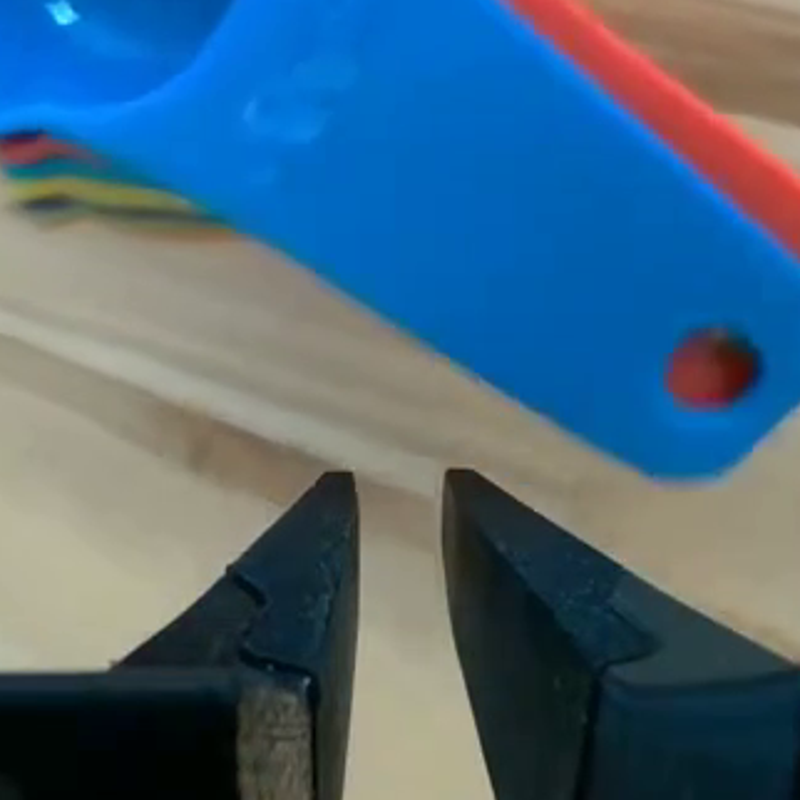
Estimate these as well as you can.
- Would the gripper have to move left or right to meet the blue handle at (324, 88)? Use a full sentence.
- With respect to the fingers, the blue handle is located on the left.
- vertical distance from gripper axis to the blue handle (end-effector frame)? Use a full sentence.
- In the gripper's frame, the blue handle sits relative to its pointing line, up or down, at 5.3 centimetres up.
